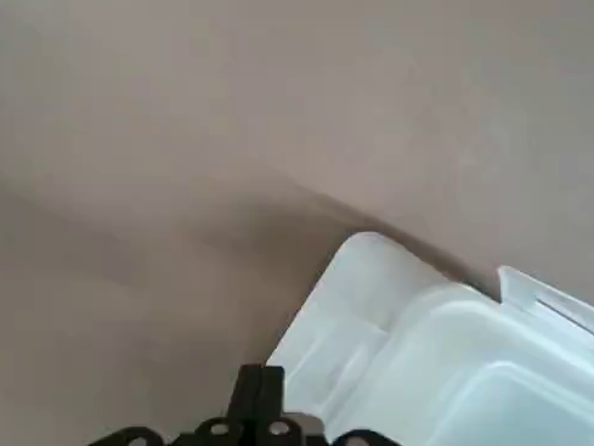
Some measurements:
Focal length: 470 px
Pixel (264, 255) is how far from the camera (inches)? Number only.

10.3

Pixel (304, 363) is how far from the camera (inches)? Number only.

8.6

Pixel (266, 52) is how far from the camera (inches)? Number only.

9.2

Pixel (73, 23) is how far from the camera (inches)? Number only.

8.6

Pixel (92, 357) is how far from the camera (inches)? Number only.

10.3

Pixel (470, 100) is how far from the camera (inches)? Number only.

10.2

